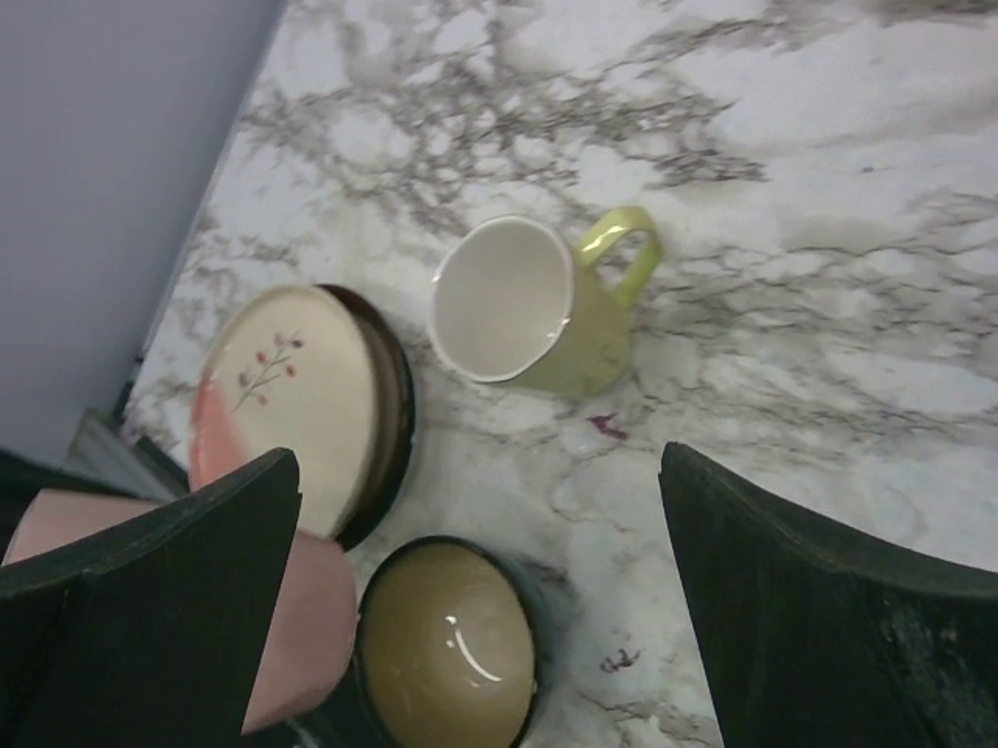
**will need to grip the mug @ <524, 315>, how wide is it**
roughly 0.075 m

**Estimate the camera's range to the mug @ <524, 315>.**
roughly 0.337 m

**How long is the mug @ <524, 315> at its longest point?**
roughly 0.109 m

